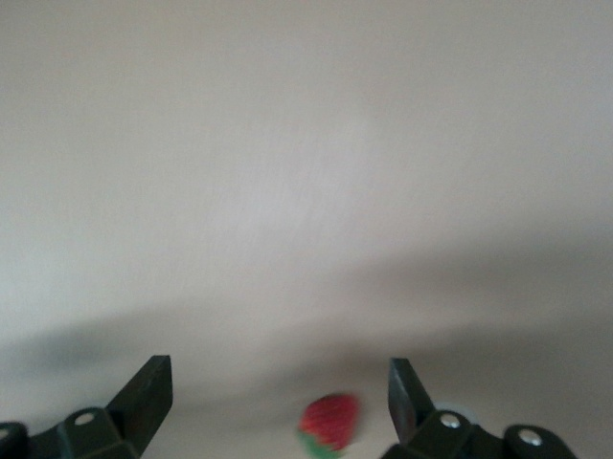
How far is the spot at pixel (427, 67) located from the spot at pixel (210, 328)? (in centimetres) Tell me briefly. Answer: Roughly 21.3 cm.
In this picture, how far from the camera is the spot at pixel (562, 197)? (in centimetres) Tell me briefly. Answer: Roughly 19.8 cm.
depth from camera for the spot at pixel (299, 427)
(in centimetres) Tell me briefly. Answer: Close to 23.4 cm.
